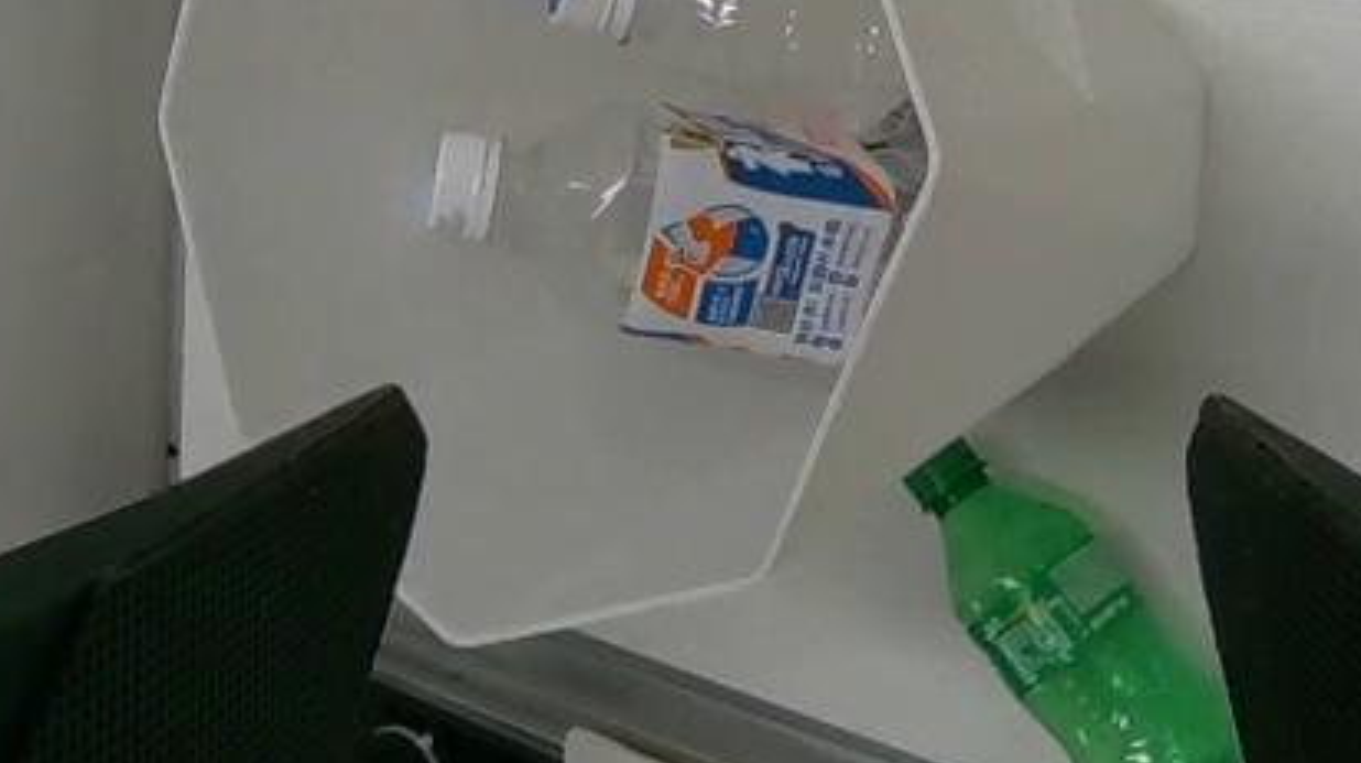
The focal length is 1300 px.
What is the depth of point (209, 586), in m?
0.102
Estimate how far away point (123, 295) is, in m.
0.863
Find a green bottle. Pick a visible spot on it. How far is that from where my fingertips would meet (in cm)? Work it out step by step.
Where the fingertips would meet: pixel (801, 412), depth ≈ 14.9 cm
Green bottle: pixel (1042, 596), depth ≈ 46.8 cm
Ahead = object depth − fingertip depth = 46.8 − 14.9 = 31.9 cm
Right of the fingertips ≈ 7.3 cm
Down from the fingertips ≈ 10.2 cm
Total distance = √(ahead² + right² + down²) = √(31.9² + 7.3² + 10.2²) = 34.3 cm
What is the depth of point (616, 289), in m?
0.377
